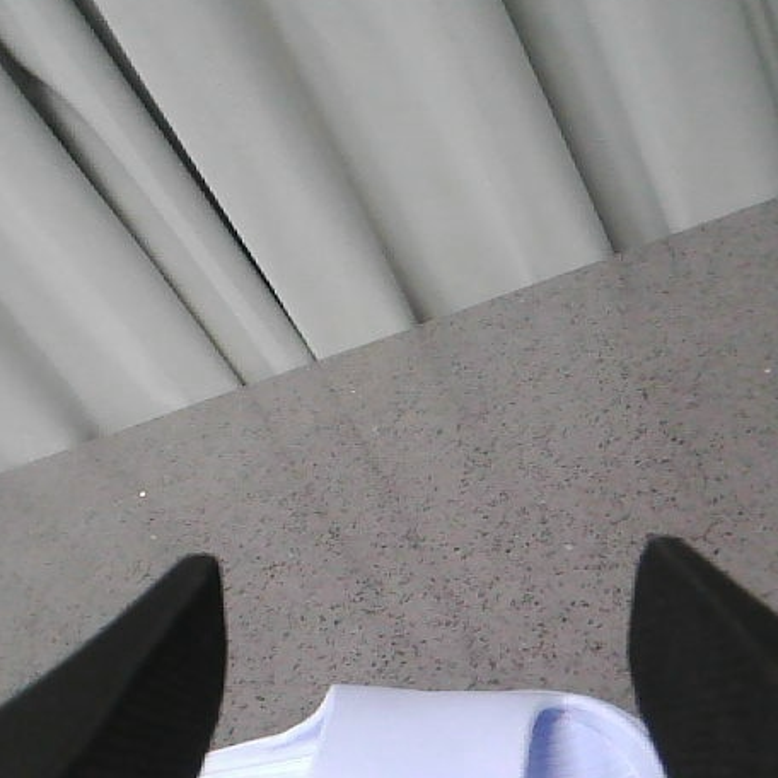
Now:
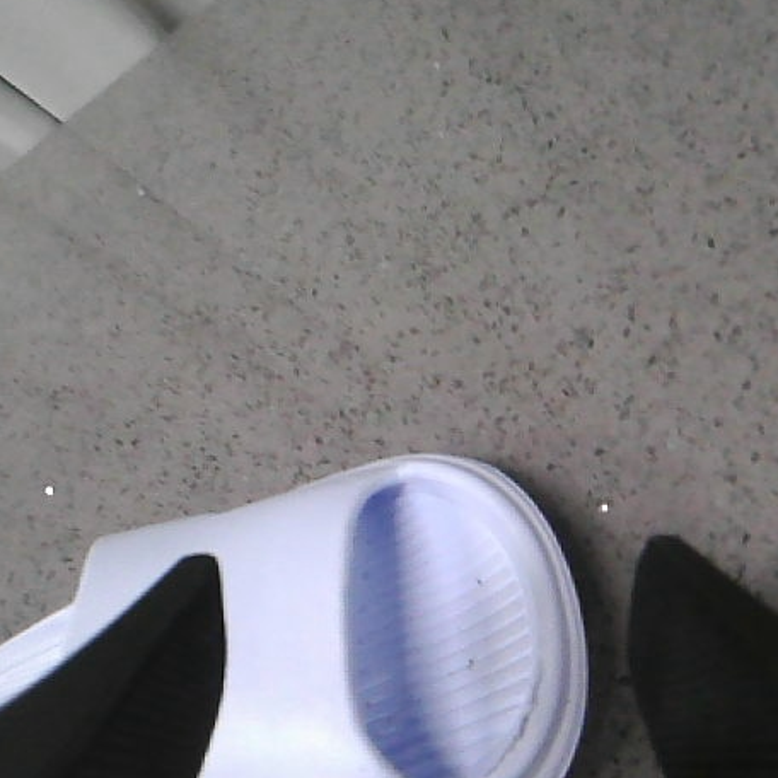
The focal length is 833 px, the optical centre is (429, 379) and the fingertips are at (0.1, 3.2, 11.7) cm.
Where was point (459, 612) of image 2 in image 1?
out of view
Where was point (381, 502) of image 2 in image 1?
[543, 721]
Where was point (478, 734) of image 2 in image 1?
out of view
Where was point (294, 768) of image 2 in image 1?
out of view
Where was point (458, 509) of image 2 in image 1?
[604, 739]
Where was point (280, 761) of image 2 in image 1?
out of view
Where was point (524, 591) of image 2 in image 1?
out of view
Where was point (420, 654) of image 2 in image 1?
out of view
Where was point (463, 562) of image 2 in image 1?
out of view
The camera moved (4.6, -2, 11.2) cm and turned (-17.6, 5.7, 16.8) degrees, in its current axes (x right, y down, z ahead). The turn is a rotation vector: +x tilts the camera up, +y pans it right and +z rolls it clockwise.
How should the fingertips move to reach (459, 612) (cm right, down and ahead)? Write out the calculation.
In image 1: out of view, so can't triangulate
Depth by eye ~ 20.5 cm
Right of the camera = (x - centre x) * depth / focal length = (459 - 429) * 20.5 / 833 = 0.7 cm
Down from the camera = (y - centre y) * depth / focal length = (612 - 379) * 20.5 / 833 = 5.7 cm
Offset = (right, down, depth) - fingertips = (0.7, 5.7, 20.5) - (0.1, 3.2, 11.7) = (0.6, 2.5, 8.8) cm
Between the fingers? no
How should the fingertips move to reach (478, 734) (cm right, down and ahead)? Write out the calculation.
In image 1: out of view, so can't triangulate
Depth by eye ~ 18.4 cm
Right of the camera = (x - centre x) * depth / focal length = (478 - 429) * 18.4 / 833 = 1.1 cm
Down from the camera = (y - centre y) * depth / focal length = (734 - 379) * 18.4 / 833 = 7.8 cm
Offset = (right, down, depth) - fingertips = (1.1, 7.8, 18.4) - (0.1, 3.2, 11.7) = (1.0, 4.6, 6.7) cm
Between the fingers? no
